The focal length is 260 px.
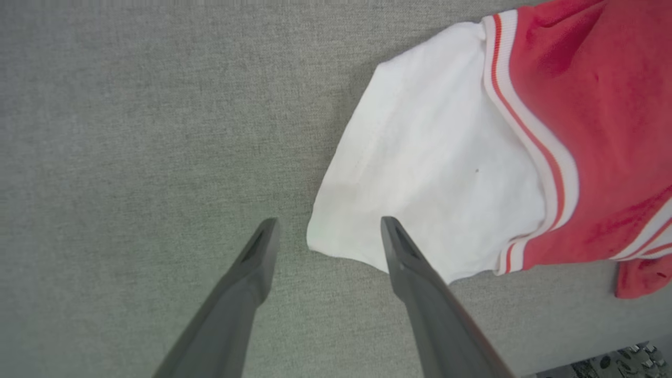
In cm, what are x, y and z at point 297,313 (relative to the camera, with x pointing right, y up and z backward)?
(-2.2, -8.0, -15.5)

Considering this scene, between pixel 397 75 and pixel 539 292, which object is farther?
pixel 539 292

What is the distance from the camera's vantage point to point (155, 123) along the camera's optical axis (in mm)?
141

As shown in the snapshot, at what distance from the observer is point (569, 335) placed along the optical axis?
17.8 centimetres

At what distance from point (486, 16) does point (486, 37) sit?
0.024 metres

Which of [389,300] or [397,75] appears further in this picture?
[389,300]

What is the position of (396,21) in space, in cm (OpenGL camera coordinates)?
(3.5, 9.1, -14.5)

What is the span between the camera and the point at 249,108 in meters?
0.144

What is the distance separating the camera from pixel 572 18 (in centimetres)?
14.1

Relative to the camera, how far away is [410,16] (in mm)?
145

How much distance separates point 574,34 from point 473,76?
0.071 m

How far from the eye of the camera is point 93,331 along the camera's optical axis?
5.89 inches

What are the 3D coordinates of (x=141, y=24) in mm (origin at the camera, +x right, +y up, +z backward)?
(-102, 83, -131)

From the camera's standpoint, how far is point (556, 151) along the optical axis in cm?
14.1

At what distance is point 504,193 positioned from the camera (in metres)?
0.142

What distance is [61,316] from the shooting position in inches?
5.83

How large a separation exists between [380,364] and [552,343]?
12.8 cm

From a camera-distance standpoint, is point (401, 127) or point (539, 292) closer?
point (401, 127)

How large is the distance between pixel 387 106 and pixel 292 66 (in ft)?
0.189

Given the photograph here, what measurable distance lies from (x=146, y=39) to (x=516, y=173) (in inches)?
8.44
